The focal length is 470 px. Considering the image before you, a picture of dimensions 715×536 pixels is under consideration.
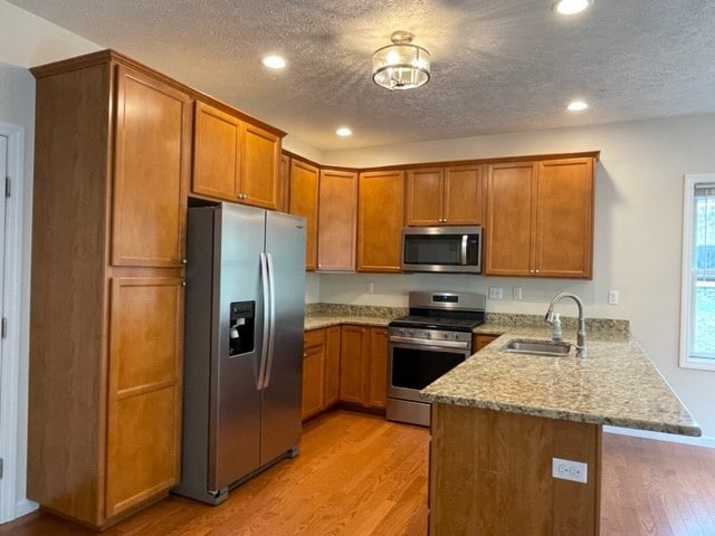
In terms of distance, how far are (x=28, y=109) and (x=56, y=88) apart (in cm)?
21

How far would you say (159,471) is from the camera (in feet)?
8.64

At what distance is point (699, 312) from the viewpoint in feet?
12.7

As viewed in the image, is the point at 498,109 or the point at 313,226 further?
the point at 313,226

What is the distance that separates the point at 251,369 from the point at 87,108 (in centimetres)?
169

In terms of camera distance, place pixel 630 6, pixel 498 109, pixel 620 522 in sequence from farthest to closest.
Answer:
pixel 498 109 > pixel 620 522 > pixel 630 6

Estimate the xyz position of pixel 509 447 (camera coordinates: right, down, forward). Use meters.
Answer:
(0.57, 0.67, 1.76)

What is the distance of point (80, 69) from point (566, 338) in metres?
3.53

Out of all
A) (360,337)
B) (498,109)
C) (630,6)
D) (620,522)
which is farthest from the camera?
(360,337)

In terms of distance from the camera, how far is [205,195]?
9.37 ft

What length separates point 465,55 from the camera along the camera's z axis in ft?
9.05

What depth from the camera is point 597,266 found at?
4.09 meters

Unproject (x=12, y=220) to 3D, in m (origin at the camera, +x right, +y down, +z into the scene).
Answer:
(-1.82, -0.25, 2.48)

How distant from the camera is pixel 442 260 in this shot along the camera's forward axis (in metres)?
4.34

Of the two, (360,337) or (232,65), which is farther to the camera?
(360,337)

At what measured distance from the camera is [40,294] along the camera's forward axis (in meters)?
2.53

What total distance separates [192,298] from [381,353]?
209cm

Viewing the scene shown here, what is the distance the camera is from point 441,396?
71.2 inches

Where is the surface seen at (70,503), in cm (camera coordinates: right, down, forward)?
(-146, 120, 240)

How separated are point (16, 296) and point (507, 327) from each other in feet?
11.8

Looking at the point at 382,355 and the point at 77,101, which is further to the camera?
the point at 382,355

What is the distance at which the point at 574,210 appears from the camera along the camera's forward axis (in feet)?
12.8

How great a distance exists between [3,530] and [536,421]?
2.65m
